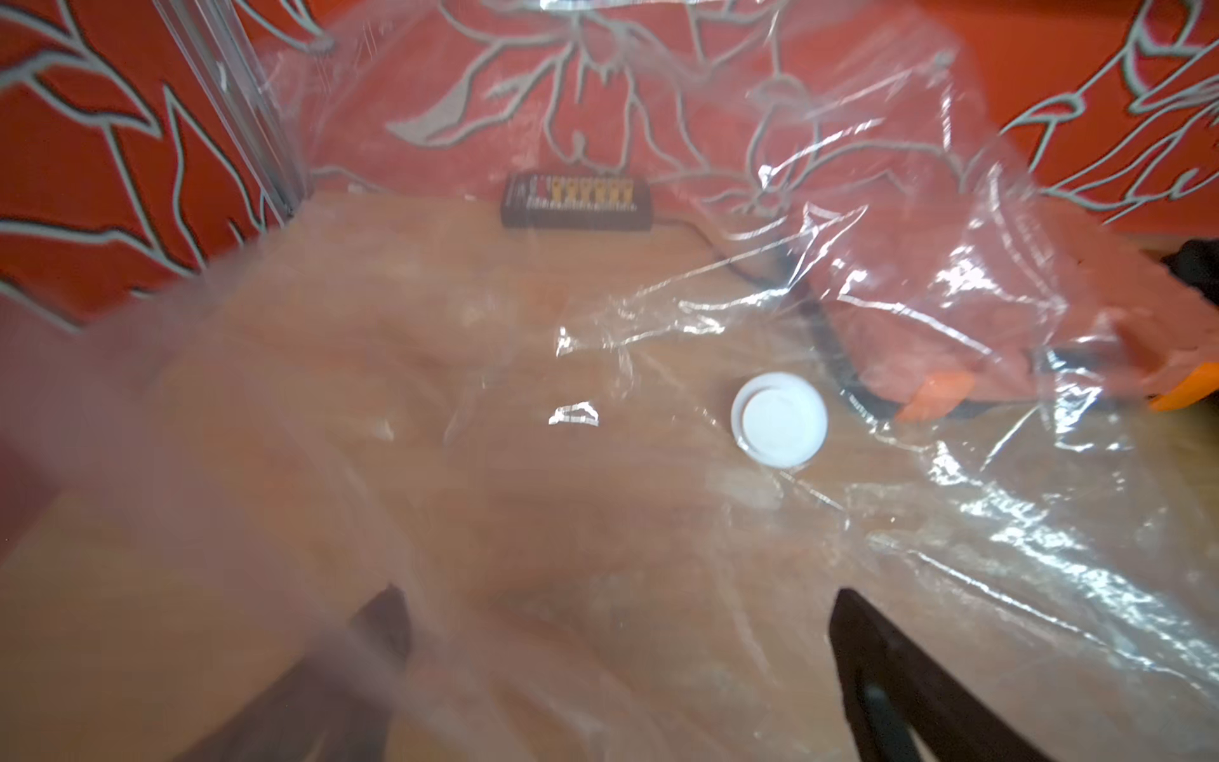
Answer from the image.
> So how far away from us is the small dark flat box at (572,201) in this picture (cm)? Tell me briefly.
40.4 cm, roughly.
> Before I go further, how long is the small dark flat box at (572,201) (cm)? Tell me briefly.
around 14.4 cm
